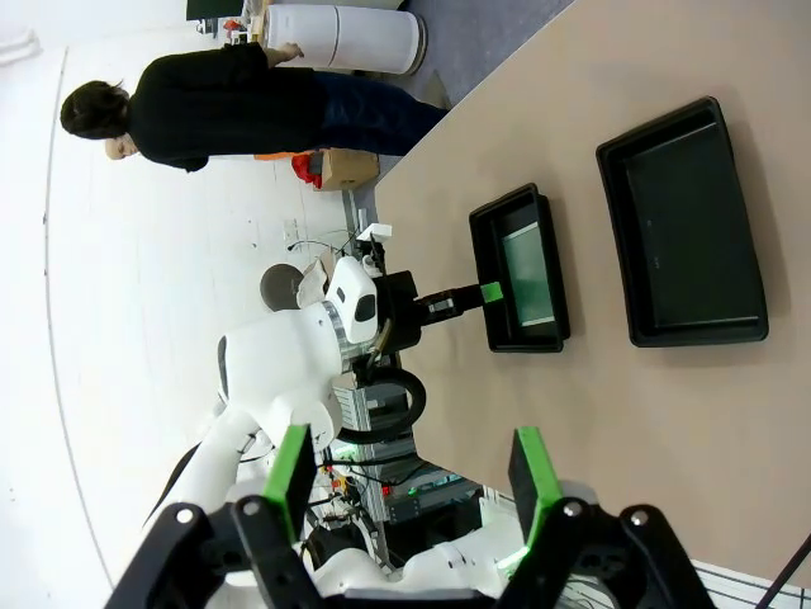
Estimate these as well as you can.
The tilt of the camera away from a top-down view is 65°.
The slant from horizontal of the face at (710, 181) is 1°.
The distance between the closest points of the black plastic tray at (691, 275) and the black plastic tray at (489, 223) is 4.0 inches.
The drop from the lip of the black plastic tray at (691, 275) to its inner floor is 1.2 inches.
